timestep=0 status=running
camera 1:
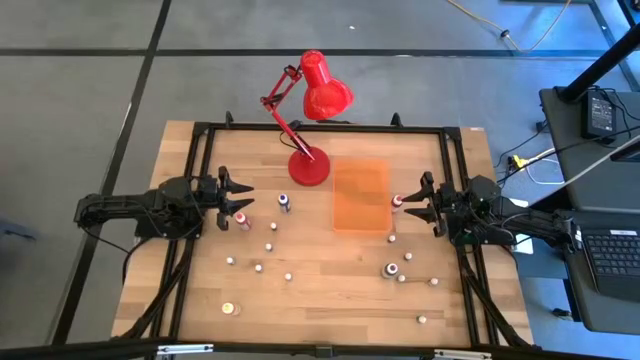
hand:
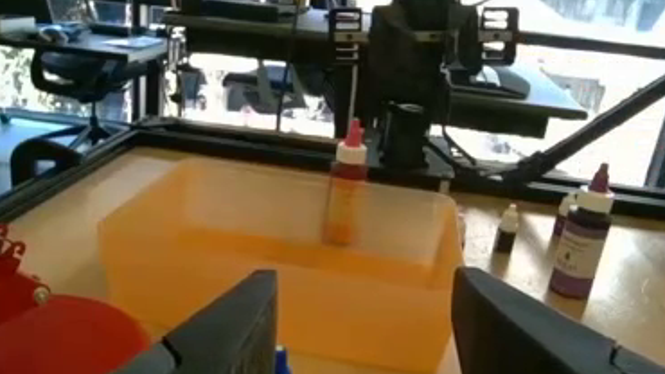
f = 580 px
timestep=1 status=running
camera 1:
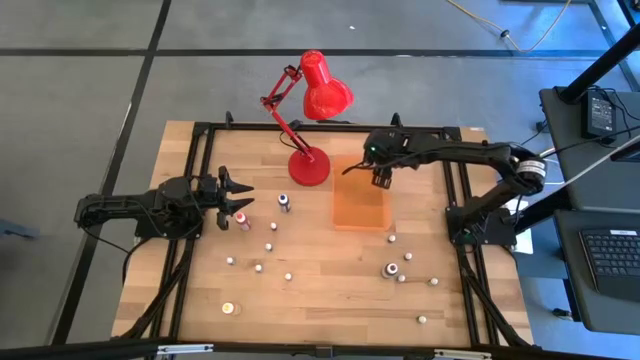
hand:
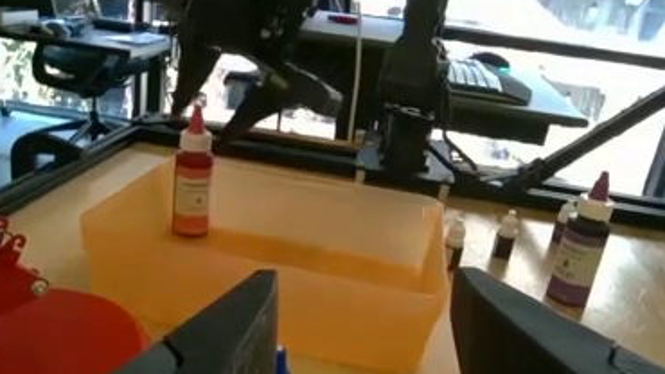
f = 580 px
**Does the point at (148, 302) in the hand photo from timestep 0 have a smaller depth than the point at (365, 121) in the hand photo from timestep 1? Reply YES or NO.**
YES.

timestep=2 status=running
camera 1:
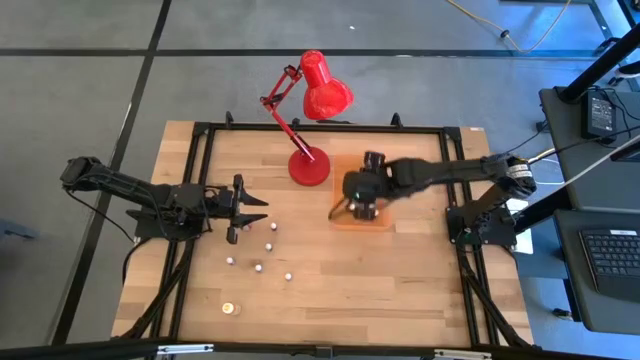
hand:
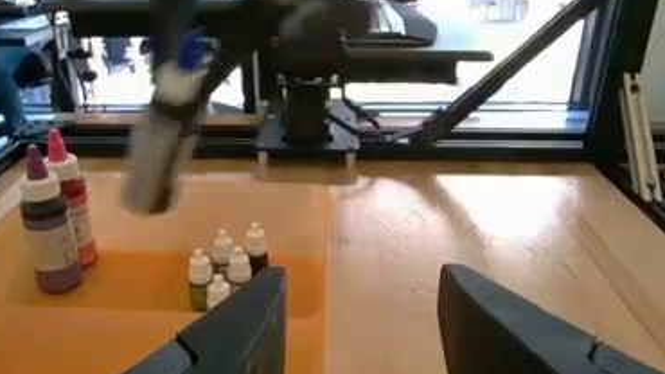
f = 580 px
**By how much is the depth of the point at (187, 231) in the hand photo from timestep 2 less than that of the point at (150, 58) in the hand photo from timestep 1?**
151.5 cm.

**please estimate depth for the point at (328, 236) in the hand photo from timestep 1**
Around 55.1 cm.

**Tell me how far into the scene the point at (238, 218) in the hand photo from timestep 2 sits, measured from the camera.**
Around 51.3 cm.

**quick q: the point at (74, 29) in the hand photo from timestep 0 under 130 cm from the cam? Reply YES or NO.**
NO.

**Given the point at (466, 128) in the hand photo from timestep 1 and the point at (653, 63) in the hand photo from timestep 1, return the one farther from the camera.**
The point at (653, 63) in the hand photo from timestep 1.

